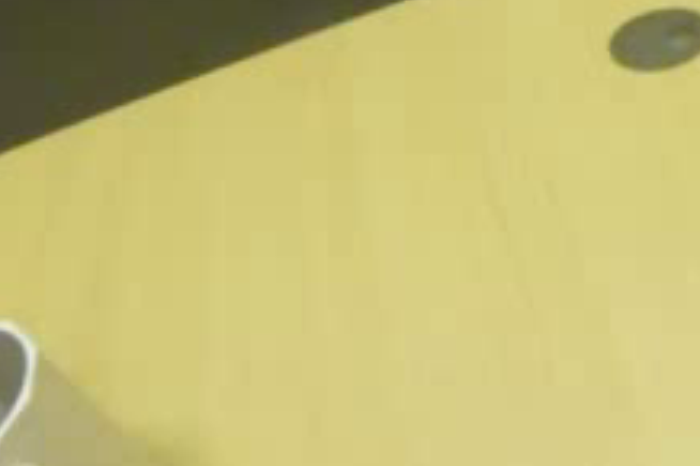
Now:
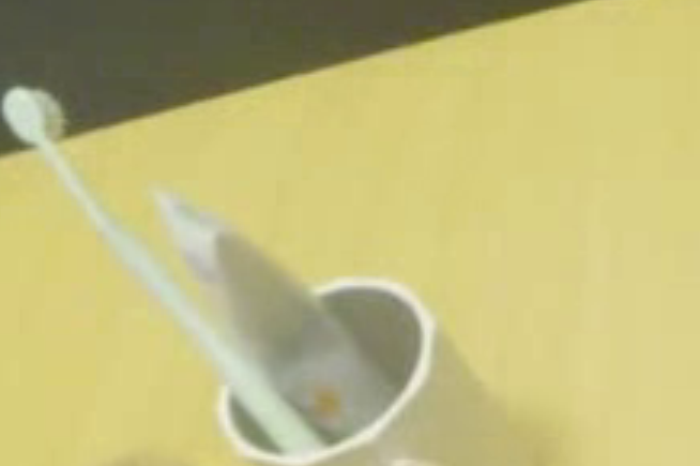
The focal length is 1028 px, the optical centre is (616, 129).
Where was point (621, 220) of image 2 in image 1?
[241, 267]
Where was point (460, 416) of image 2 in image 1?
[90, 446]
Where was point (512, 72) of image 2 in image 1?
[145, 144]
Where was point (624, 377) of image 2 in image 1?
[250, 407]
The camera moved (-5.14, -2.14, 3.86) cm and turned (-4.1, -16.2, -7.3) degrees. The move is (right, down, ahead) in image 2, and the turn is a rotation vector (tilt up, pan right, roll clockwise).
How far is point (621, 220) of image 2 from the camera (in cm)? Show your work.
Same point in image 1: (241, 267)
Lens distortion: too large to triangulate
Estimated depth ≈ 47.4 cm
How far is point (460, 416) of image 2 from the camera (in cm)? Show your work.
Same point in image 1: (90, 446)
Lens distortion: too large to triangulate
Estimated depth ≈ 30.1 cm
